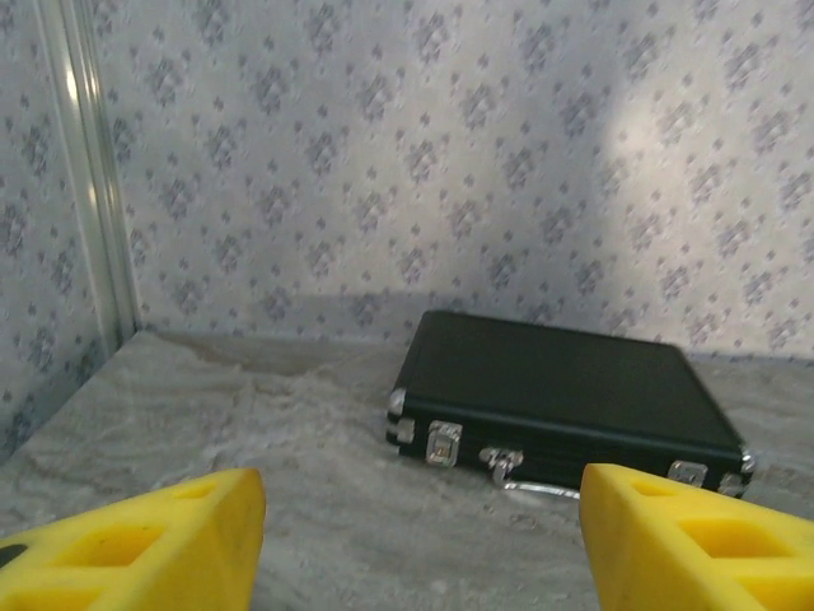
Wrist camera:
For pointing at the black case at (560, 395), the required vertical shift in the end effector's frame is down.
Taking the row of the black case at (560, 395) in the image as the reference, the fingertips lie below it.
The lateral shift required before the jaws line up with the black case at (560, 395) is 127 mm right.
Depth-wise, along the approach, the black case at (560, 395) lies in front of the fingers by 302 mm.
